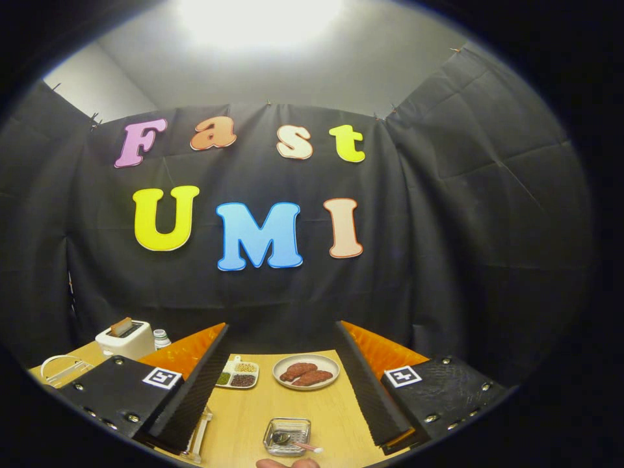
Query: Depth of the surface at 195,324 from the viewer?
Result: 663 mm
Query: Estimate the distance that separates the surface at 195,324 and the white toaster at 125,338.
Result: 349 mm
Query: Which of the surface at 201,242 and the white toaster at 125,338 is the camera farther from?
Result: the surface at 201,242
